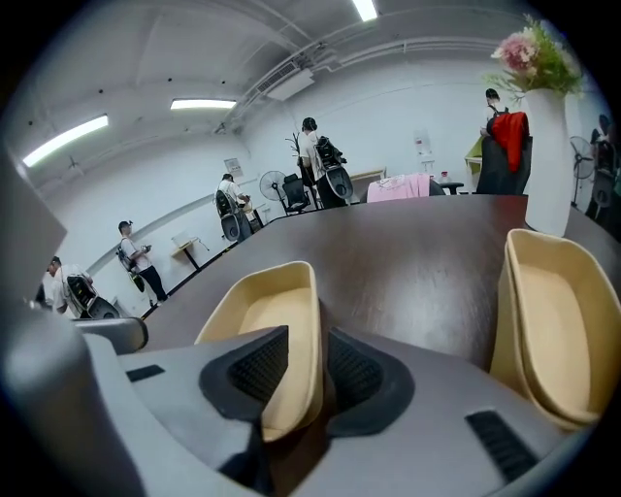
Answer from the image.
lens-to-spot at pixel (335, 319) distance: 0.15 m
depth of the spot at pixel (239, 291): 0.16 m
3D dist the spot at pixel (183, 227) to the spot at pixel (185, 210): 0.37 m
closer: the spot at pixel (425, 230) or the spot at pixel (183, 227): The spot at pixel (425, 230)
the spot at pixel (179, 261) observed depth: 2.43 m
